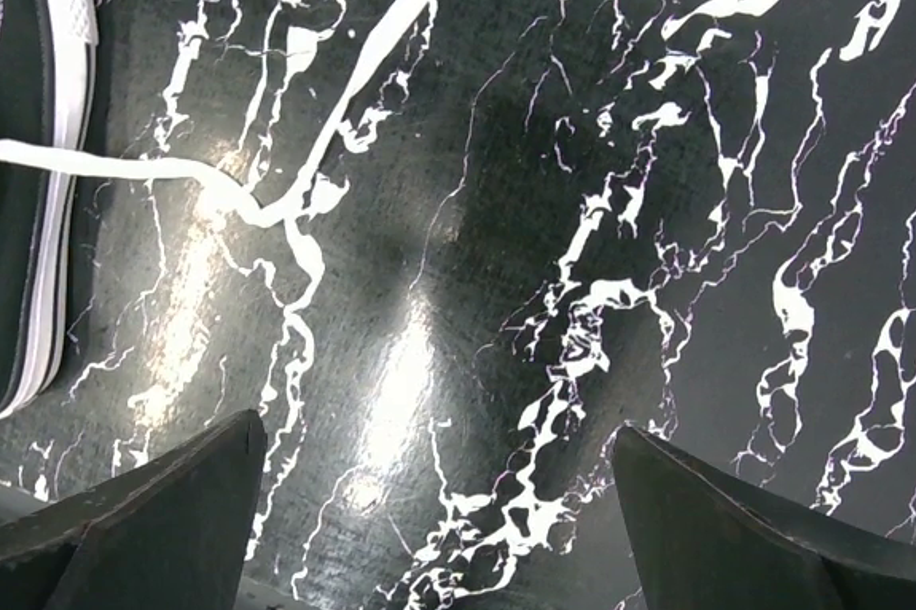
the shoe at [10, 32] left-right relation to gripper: left
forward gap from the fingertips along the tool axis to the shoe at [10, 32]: 6.8in
